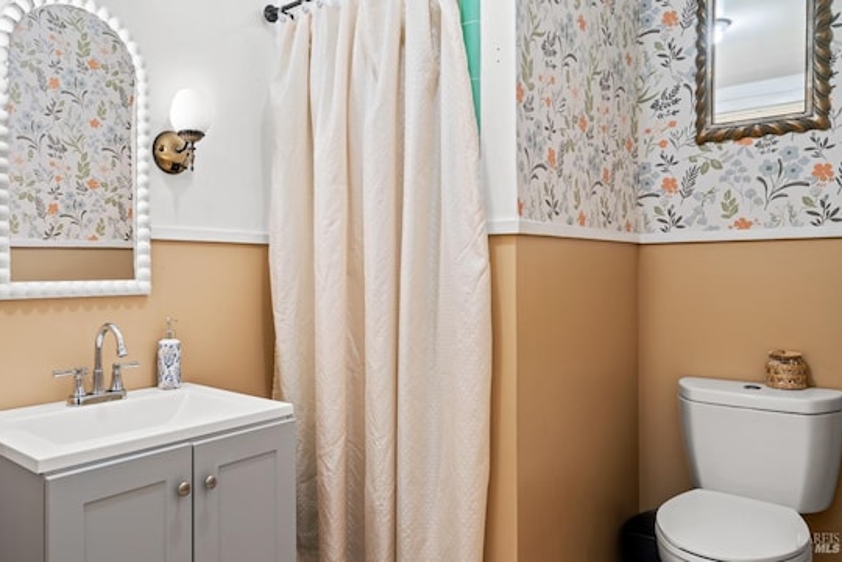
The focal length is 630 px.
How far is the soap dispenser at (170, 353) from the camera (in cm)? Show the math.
Opposite edges: (169, 317), (169, 389)
Physical span ≈ 20.9 cm
Span in pixels = 389 − 317 = 72 px
Distance = focal length × physical span ÷ span in pixels = 630 × 20.9 ÷ 72 = 182.9 cm
